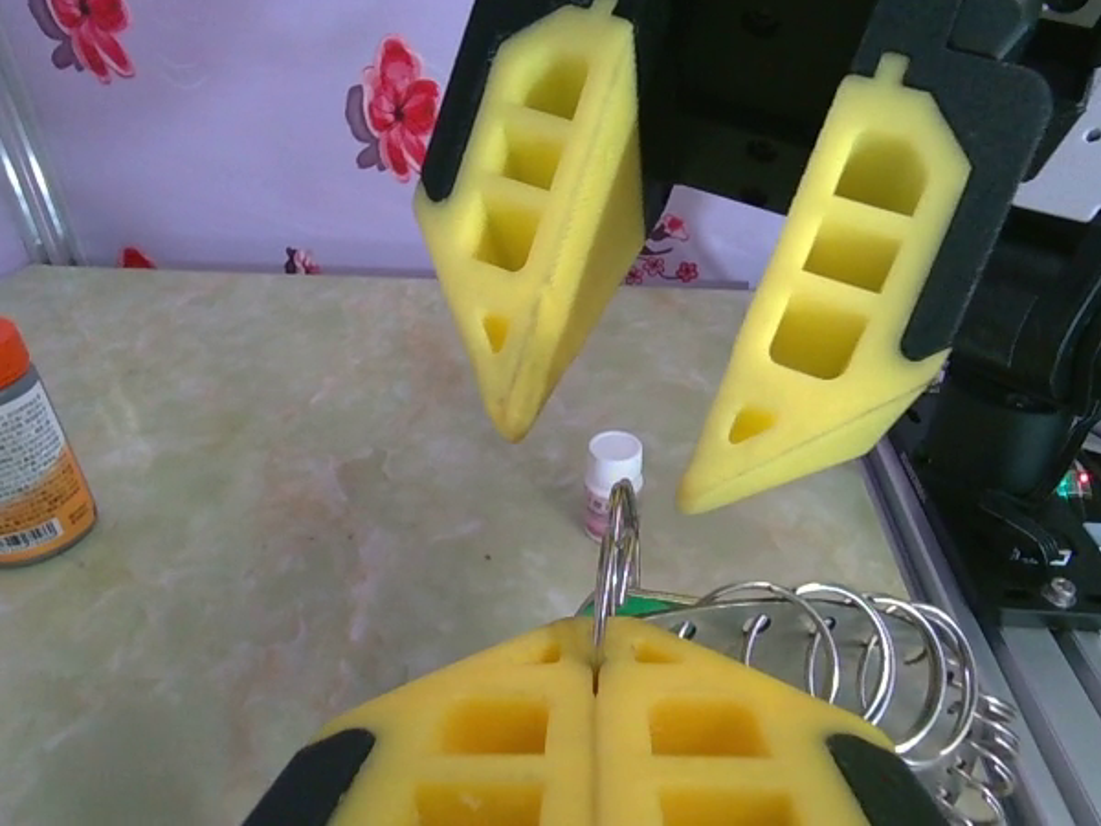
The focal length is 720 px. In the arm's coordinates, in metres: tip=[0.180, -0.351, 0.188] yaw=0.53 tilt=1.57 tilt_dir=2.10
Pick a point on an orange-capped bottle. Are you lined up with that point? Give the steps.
Orange-capped bottle: at (28, 468)
Spot straight below the gripper: below the picture
Gap right in the picture ≈ -0.259 m
Gap up in the picture ≈ 0.191 m
Picture right, in the arm's axes = (cos(yaw), sin(yaw)) = (cos(0.53), sin(0.53)) = (0.863, 0.506)
Picture up, in the arm's axes = (-sin(yaw), cos(yaw)) = (-0.506, 0.863)
Move = gap right × picture right + gap up × picture up = -0.259 × (0.863, 0.506) + 0.191 × (-0.506, 0.863) = (-0.320, 0.034) m
Goal = tip + move = (0.180, -0.351) + (-0.320, 0.034) = (-0.140, -0.317) m
Distance to move = √((-0.320)² + 0.034²) = 0.322 m
Lined up (within 0.02 m)? 0.322 ≥ 0.02, so no
